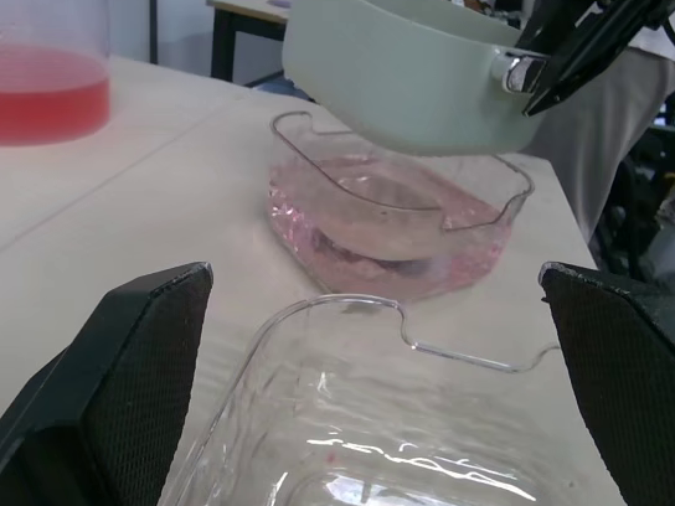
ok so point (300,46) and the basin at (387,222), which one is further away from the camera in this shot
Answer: point (300,46)
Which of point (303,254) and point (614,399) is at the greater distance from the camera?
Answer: point (303,254)
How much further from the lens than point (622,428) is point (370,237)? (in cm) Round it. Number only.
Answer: 20
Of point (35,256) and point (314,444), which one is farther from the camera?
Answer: point (35,256)
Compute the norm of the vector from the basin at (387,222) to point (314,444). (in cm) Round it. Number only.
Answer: 12
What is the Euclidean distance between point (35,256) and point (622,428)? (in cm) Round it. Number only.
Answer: 31
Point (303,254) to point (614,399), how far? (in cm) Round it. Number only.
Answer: 25
